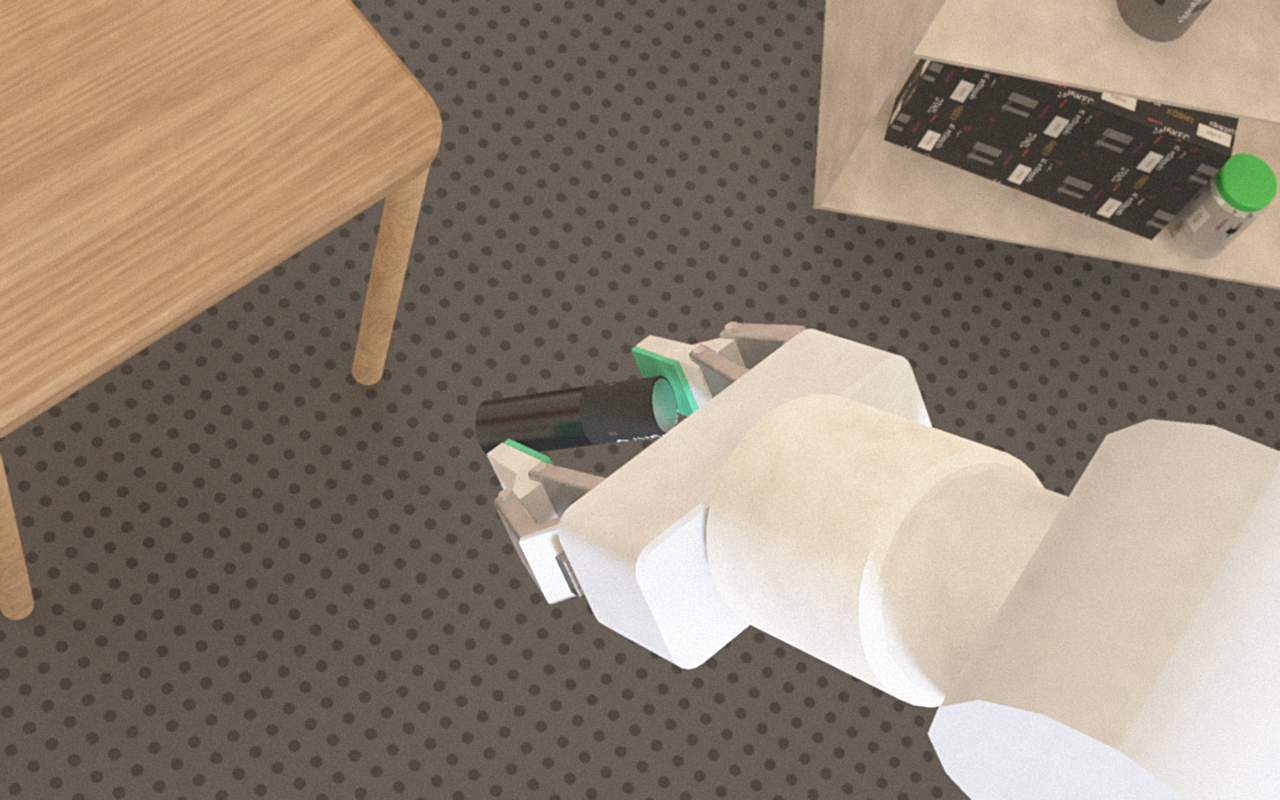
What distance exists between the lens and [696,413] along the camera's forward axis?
26.12 inches

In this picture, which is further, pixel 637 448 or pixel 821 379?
pixel 637 448

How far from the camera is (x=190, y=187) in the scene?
59.12 inches

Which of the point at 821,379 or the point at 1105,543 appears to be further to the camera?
the point at 821,379

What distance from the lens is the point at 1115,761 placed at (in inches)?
18.78

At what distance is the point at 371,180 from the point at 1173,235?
1.00 meters

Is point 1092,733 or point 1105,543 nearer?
point 1092,733

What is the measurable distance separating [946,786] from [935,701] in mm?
1389

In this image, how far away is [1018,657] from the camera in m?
0.50

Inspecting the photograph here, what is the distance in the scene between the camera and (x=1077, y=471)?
2083mm

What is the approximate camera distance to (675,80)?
7.083 ft

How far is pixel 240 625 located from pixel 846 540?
4.469ft

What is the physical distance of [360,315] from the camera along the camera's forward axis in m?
1.99

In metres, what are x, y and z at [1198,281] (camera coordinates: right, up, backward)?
(0.583, 0.124, -2.195)

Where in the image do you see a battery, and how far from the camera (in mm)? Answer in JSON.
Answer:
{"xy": [579, 415], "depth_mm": 726}

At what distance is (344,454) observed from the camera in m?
1.94

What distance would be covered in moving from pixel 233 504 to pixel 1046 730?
4.876 feet

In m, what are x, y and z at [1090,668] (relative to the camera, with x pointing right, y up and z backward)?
(0.104, -0.062, -0.485)
